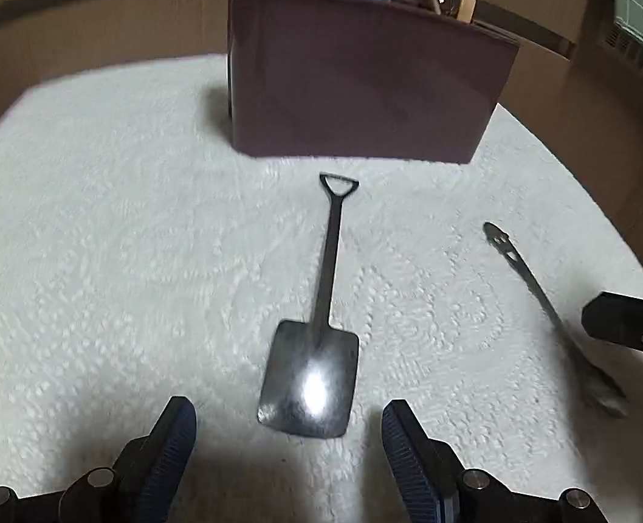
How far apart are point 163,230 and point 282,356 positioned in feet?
0.29

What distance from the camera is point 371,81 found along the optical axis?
200mm

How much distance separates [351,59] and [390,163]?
0.08m

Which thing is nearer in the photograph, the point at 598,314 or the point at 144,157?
the point at 598,314

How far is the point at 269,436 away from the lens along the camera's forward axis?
11.4cm

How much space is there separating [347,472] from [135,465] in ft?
0.23

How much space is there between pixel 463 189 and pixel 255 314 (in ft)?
0.56

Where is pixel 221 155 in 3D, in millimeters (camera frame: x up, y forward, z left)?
(66, 219, 60)

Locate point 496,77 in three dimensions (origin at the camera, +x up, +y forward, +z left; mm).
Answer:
(127, 212, -120)

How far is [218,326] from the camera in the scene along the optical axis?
0.14 m

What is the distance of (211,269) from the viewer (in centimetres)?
15.8

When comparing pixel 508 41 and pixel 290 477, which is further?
pixel 508 41

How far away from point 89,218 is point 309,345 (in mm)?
133

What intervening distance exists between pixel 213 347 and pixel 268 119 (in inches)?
5.37

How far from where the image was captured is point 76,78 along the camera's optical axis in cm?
30.8

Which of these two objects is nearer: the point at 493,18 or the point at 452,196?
the point at 452,196

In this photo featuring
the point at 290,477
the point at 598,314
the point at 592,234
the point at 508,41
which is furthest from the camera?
the point at 592,234

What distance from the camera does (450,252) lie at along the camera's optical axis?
19.3 cm

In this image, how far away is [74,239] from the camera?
0.16 meters

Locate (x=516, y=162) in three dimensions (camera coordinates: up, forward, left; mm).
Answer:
(92, 294, -174)

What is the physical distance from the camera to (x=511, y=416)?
0.13m

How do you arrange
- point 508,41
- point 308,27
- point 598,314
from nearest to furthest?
point 598,314 → point 308,27 → point 508,41

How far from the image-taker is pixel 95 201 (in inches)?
7.00
